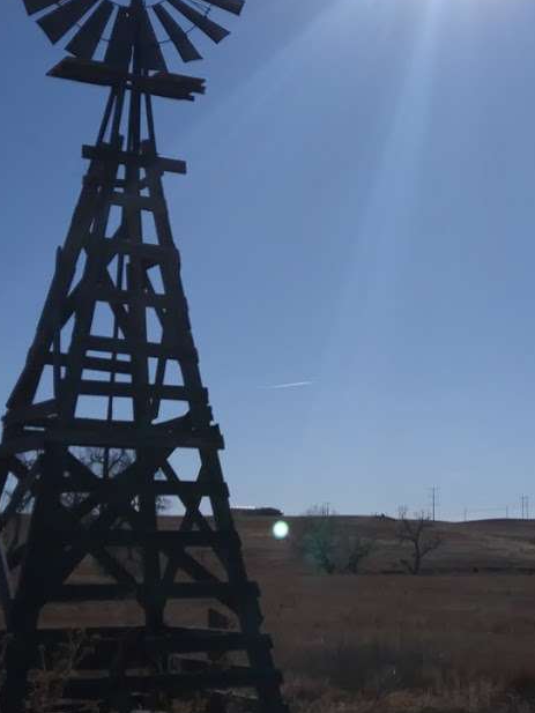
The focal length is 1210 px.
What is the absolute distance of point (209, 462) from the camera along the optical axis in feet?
35.6

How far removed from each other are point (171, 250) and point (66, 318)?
1094 millimetres

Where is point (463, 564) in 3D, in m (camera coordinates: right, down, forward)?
(12.25, 12.78, 76.66)

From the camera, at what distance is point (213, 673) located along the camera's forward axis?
10329mm

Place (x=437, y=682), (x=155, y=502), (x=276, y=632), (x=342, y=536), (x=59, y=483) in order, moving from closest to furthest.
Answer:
(x=59, y=483)
(x=155, y=502)
(x=437, y=682)
(x=276, y=632)
(x=342, y=536)

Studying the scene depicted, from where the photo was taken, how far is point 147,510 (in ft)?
36.4

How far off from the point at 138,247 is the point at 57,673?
376 cm

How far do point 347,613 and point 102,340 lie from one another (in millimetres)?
20747

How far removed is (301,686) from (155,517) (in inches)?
230

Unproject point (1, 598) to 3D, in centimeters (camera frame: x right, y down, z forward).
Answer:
(-199, 180, 982)

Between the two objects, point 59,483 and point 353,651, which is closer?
point 59,483

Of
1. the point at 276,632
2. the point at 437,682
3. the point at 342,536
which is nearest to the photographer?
the point at 437,682

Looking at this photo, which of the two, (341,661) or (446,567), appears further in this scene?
(446,567)

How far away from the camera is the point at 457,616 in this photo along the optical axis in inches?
1171

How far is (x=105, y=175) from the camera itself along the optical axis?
36.9ft

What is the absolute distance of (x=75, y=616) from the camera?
28.7 m

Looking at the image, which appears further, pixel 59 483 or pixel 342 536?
pixel 342 536

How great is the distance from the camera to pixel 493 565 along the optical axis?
76091mm

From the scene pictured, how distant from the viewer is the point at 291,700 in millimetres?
15367

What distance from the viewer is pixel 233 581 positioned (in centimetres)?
1057

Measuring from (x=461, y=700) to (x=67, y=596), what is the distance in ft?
21.4

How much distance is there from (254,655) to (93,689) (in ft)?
4.28

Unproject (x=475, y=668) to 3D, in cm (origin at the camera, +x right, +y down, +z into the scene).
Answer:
(284, 418, 1688)
